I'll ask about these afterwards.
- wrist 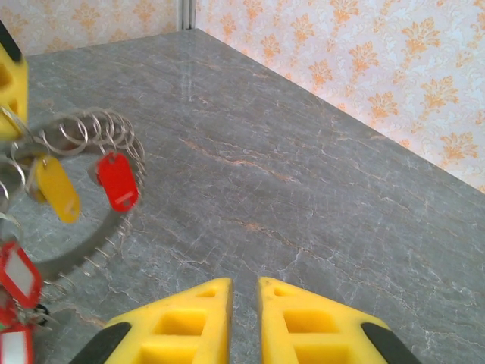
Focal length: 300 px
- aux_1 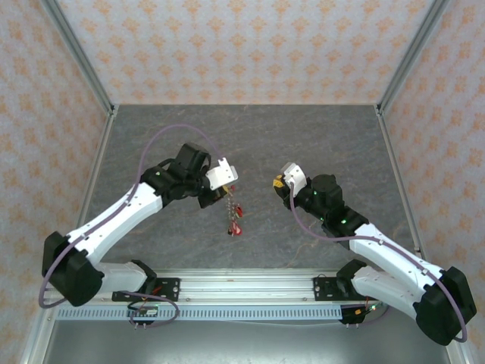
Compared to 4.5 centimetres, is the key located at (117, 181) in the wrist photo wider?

No.

